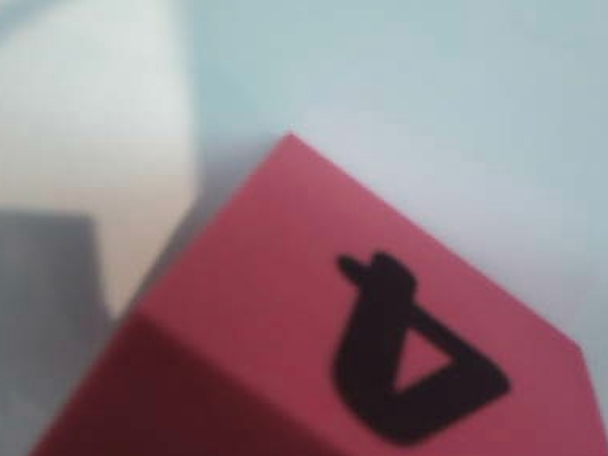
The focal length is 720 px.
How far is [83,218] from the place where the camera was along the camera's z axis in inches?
4.36

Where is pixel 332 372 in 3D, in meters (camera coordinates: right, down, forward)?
(0.002, 0.012, 0.058)

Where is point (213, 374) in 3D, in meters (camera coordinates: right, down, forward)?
(-0.006, 0.010, 0.051)

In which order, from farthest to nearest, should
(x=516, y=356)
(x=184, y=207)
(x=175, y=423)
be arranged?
(x=184, y=207) > (x=516, y=356) > (x=175, y=423)

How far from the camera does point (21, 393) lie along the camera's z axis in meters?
0.124

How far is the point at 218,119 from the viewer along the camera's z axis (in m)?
0.102

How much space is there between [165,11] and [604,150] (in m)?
0.061

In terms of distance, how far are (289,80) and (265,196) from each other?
26 mm

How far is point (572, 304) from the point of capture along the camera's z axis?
102 mm

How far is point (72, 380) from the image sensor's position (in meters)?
0.121

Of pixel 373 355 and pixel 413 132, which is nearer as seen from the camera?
pixel 373 355

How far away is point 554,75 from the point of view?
92mm

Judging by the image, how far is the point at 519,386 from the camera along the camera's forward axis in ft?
0.255

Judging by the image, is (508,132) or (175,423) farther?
(508,132)

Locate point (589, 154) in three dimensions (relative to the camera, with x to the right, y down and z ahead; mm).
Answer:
(38, -10, 94)

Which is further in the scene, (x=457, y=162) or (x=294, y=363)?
(x=457, y=162)

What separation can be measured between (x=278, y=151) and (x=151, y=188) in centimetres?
2.4

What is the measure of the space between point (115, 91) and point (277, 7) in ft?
0.086

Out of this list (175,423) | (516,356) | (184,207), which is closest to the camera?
(175,423)

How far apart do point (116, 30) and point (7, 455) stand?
0.252ft

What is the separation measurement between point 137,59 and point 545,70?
0.180ft

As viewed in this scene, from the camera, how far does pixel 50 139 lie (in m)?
0.107

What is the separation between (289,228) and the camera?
76 millimetres
